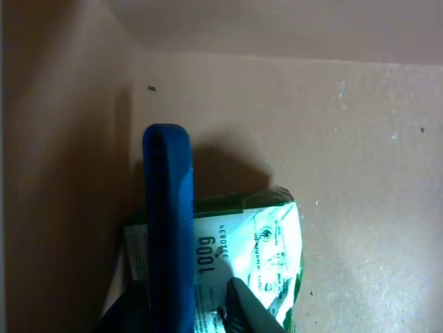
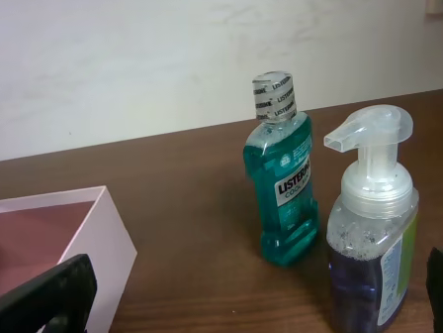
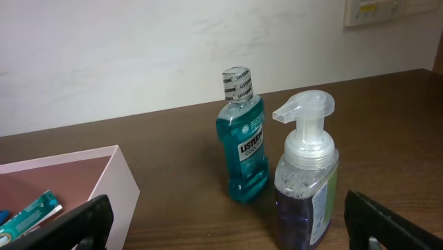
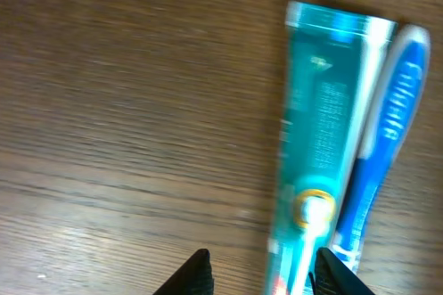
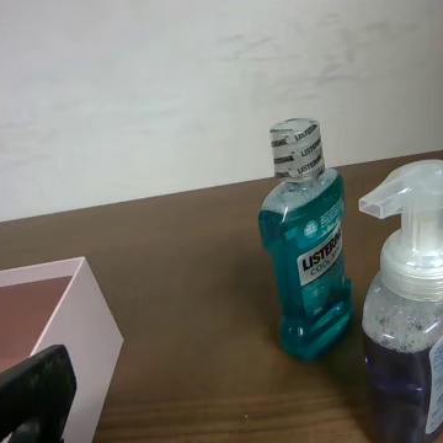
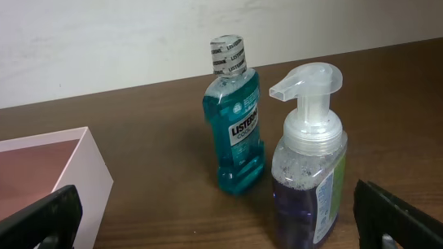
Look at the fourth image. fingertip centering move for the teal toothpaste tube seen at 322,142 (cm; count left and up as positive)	-2.2, 3.2
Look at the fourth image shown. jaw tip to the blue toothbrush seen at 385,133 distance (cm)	6.3
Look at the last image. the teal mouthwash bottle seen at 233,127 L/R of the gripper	right
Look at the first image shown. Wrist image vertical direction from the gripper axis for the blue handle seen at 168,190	up
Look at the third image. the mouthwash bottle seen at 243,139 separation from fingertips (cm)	17.0
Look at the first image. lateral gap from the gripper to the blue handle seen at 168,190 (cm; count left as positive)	0.5
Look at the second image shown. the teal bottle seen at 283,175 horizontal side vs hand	right
